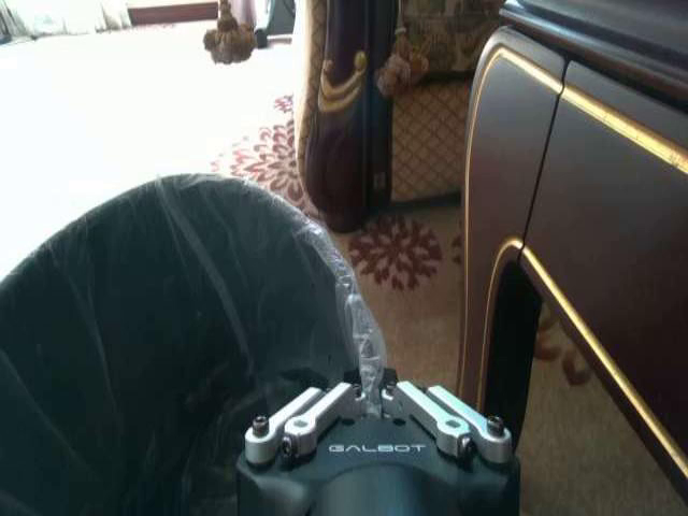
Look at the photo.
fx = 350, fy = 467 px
Q1. Guess how far the spot at pixel column 404, row 229 is from the lens.
A1. 857 mm

Q2. Guess how far the spot at pixel column 287, row 112 is from the lens.
A2. 1385 mm

Q3. Guess how far the spot at pixel column 356, row 30 is from the lens.
A3. 650 mm

Q4. Guess how far the spot at pixel column 564, row 195 is from the lens.
A4. 222 mm

Q5. Guess how far the spot at pixel column 209, row 145 is from the lens.
A5. 1201 mm

Q6. Guess how far the spot at pixel column 381, row 122 is from the lens.
A6. 737 mm

Q7. How far is the spot at pixel column 633, row 188 from where the picture was taken?
A7. 177 mm

